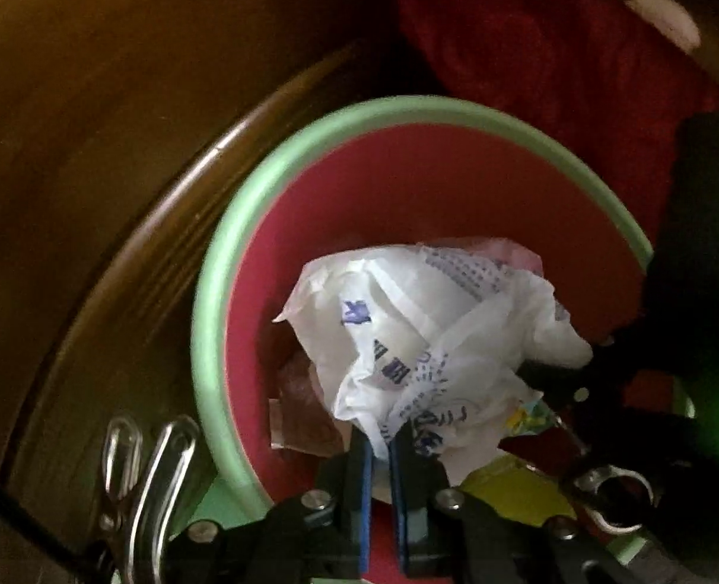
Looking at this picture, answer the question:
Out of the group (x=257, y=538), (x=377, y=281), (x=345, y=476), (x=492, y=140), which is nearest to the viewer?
(x=257, y=538)

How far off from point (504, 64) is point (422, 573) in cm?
20.9

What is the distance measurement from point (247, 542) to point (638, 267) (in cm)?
20.9

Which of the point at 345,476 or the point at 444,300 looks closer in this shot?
the point at 345,476

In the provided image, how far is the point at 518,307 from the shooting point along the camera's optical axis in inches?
4.84

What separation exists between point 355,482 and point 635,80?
0.664ft

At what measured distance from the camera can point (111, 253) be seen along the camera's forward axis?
97 mm

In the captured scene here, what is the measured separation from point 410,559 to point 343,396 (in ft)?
0.183

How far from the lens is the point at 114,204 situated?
89 mm

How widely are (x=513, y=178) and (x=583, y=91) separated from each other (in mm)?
66

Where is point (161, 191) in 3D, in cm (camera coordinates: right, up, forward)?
(-6.5, 3.5, 10.5)

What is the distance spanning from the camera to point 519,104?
0.164m

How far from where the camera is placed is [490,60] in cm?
15.2

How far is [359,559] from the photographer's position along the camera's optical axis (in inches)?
2.39

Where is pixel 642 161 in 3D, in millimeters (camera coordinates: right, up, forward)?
(150, 76, 143)

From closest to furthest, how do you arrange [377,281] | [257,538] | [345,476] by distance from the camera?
[257,538], [345,476], [377,281]

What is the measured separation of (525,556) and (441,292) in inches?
3.43

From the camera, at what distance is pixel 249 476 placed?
10.4 centimetres

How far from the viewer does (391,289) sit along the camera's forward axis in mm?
120

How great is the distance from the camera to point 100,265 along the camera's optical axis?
0.095 metres

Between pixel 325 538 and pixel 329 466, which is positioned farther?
pixel 329 466

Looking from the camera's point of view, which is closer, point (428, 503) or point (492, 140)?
point (428, 503)

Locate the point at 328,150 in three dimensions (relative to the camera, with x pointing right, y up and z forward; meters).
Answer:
(-0.013, 0.059, 0.142)
